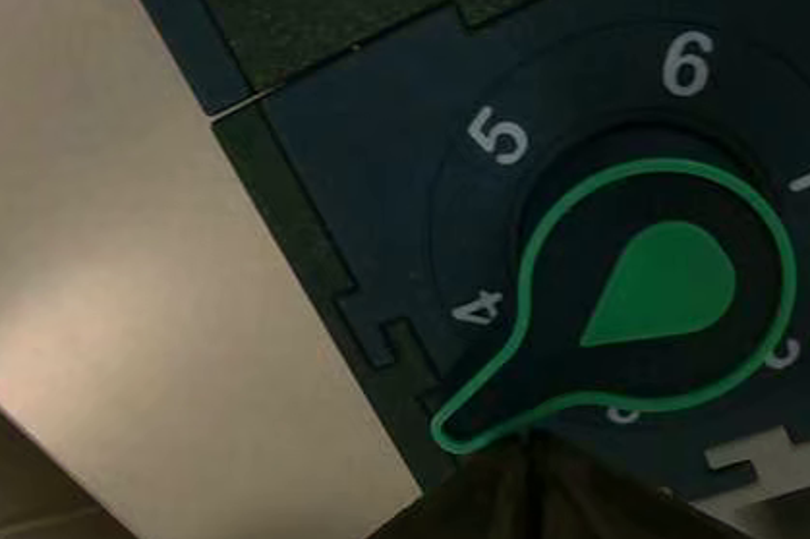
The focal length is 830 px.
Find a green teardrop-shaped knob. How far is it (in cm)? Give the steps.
Position in the image: (671, 283)
Edge pixels: (604, 287), (734, 269)
Size in pixels = √((734 - 604)² + (287 - 269)²) = 131 px
True size ≈ 1.9 cm
Depth = focal length · true size / size in pixels = 830 · 1.9 / 131 = 12.0 cm
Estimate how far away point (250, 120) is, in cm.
14.0
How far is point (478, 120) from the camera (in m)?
0.136
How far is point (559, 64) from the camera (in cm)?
13.1
